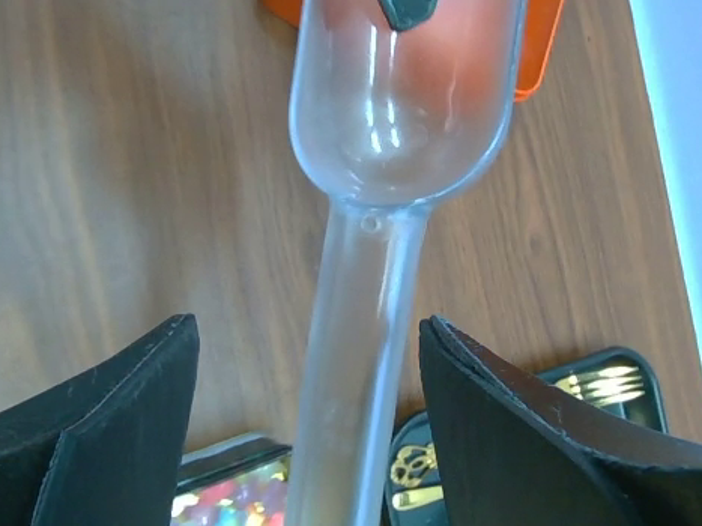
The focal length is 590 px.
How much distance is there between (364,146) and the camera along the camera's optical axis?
154 mm

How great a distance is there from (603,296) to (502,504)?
0.424 metres

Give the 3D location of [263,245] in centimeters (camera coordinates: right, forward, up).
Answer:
(-5.2, 34.9, 1.0)

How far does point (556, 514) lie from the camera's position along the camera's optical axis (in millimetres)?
68

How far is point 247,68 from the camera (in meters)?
0.356

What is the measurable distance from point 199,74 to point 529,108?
0.254 m

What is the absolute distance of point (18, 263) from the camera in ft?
0.943

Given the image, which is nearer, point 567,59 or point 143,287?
point 143,287

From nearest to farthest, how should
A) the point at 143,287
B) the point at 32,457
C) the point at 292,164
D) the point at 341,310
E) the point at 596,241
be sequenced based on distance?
the point at 32,457
the point at 341,310
the point at 143,287
the point at 292,164
the point at 596,241

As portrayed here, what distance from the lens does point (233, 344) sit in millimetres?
335

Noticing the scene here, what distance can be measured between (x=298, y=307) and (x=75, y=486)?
0.933 ft

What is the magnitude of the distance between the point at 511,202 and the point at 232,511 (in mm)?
283

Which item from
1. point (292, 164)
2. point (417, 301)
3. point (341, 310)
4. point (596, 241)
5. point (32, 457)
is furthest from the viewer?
point (596, 241)

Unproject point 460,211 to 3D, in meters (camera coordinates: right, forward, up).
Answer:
(0.076, 0.418, 0.036)

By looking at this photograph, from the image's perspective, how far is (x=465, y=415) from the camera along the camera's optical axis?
10.6cm

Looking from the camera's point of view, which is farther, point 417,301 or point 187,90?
point 417,301

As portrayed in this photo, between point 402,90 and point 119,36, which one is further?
point 119,36

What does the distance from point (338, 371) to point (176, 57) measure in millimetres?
257

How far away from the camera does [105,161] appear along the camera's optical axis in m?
0.312

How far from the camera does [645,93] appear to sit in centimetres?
52.2

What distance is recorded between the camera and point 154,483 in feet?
0.351

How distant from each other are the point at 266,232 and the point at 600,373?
26.4cm

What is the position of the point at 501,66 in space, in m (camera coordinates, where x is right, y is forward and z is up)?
(0.040, 0.159, 0.052)
